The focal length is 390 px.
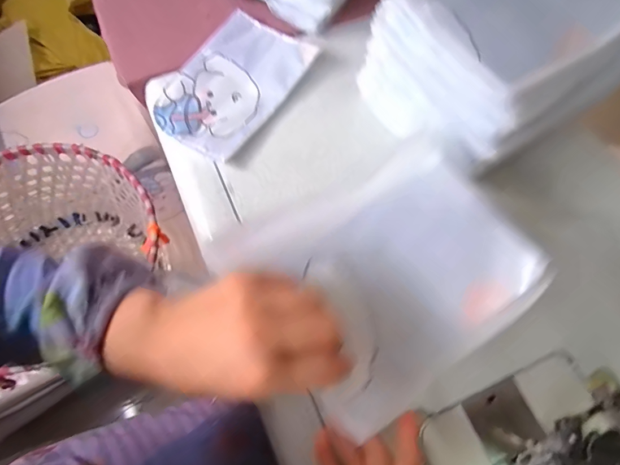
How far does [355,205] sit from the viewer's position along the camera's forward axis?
33.7 cm

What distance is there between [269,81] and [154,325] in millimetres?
362

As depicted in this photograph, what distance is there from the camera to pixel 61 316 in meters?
0.26

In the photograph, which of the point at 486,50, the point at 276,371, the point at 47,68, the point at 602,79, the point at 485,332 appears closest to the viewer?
the point at 276,371

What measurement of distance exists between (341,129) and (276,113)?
3.35 inches

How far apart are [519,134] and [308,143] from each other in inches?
9.09

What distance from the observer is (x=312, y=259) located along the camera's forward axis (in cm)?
31.4

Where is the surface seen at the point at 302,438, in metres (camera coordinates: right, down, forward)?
(-0.007, 0.196, 0.368)

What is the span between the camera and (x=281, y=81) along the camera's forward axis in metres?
0.50

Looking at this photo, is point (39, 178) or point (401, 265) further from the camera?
point (39, 178)

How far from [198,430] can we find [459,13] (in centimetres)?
55.6

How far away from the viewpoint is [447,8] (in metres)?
0.36

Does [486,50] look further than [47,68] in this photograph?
No

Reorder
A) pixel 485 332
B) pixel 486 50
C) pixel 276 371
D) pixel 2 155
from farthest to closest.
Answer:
pixel 2 155 > pixel 486 50 > pixel 485 332 > pixel 276 371

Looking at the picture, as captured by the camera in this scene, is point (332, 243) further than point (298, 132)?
No

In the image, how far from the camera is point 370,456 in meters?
0.32

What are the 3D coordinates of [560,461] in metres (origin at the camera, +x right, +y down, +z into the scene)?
(0.185, 0.169, 0.285)

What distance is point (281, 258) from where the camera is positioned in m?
0.31

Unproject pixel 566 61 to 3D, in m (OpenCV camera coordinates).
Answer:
(0.230, -0.153, 0.350)

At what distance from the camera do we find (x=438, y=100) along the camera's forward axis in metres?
0.37

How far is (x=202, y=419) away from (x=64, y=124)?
817mm

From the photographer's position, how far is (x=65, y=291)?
268mm

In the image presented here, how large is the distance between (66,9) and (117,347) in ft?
4.82
